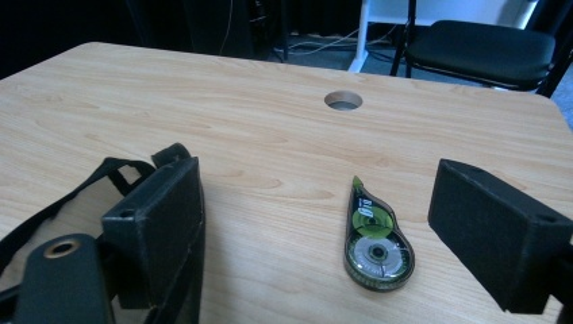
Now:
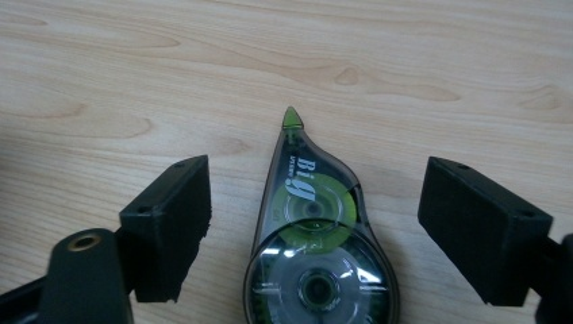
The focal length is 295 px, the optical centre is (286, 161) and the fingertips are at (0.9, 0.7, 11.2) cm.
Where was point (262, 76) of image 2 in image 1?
[336, 160]
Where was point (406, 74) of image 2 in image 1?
[415, 162]
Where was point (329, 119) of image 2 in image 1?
[374, 183]
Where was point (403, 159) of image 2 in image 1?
[415, 204]
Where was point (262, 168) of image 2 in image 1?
[343, 205]
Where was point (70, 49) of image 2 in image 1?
[227, 141]
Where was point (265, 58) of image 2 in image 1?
[336, 151]
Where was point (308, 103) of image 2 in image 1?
[362, 175]
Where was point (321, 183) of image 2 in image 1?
[374, 210]
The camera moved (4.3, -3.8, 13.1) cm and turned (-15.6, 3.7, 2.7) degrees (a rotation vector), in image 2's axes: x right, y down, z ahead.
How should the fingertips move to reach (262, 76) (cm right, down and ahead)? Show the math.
Same point in image 1: (336, 160)
Lens distortion: small
Without the rotation = (336, 160) rotated by (15.6, -3.7, -2.7) degrees = (316, 76)
Parallax in x = 316 - 262 = 54 px
Pixels from centre = 316 - 286 = 30 px
Depth = (focal length * move right - pixels from centre * move ahead) / parallax = (295 * 4.3 - 30 * 13.1) / 54 = (1268.5 - 393) / 54 = 875.5 / 54 = 16.2 cm
Right of the camera = (x - centre x) * depth / focal length = (262 - 286) * 16.2 / 295 = -1.3 cm
Down from the camera = (y - centre y) * depth / focal length = (76 - 161) * 16.2 / 295 = -4.7 cm
Offset = (right, down, depth) - fingertips = (-1.3, -4.7, 16.2) - (0.9, 0.7, 11.2) = (-2.2, -5.4, 5.0) cm
Between the fingers? no
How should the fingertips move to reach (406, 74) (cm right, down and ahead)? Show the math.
Same point in image 1: (415, 162)
Lens distortion: small, but the parallax is too slight for a reliable depth
Estimated depth: about 16.1 cm
Right of the camera = (x - centre x) * depth / focal length = (406 - 286) * 16.1 / 295 = 6.5 cm
Down from the camera = (y - centre y) * depth / focal length = (74 - 161) * 16.1 / 295 = -4.7 cm
Offset = (right, down, depth) - fingertips = (6.5, -4.7, 16.1) - (0.9, 0.7, 11.2) = (5.6, -5.4, 4.9) cm
Between the fingers? no
